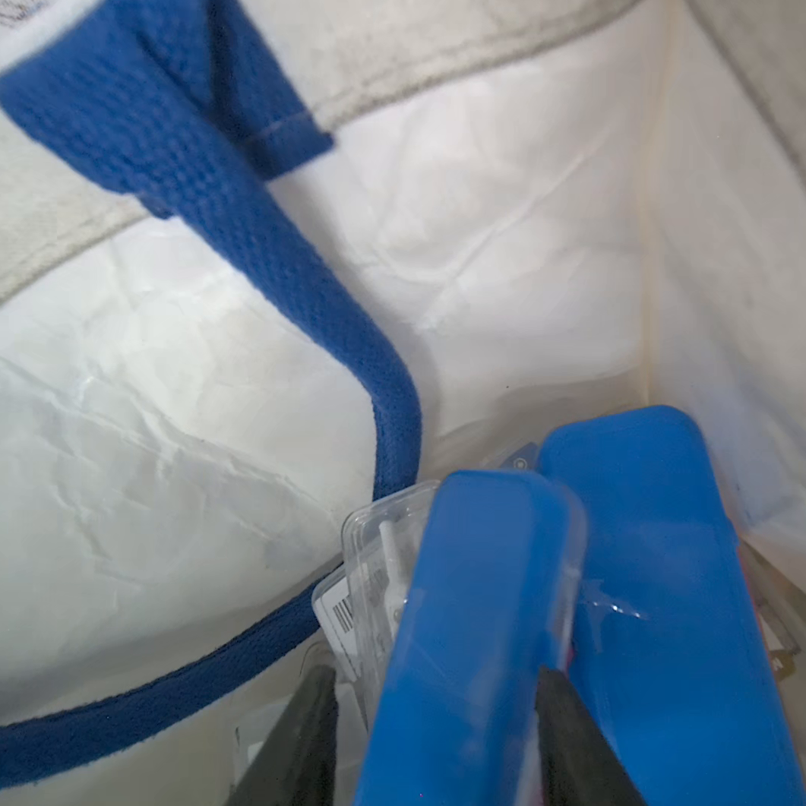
How far ahead of the fingertips, along the approach axis, is the blue handle at (244, 212)? Use centimetres. Around 2.7 centimetres.
can u tell if the blue handle at (244, 212) is left or right of gripper Left.
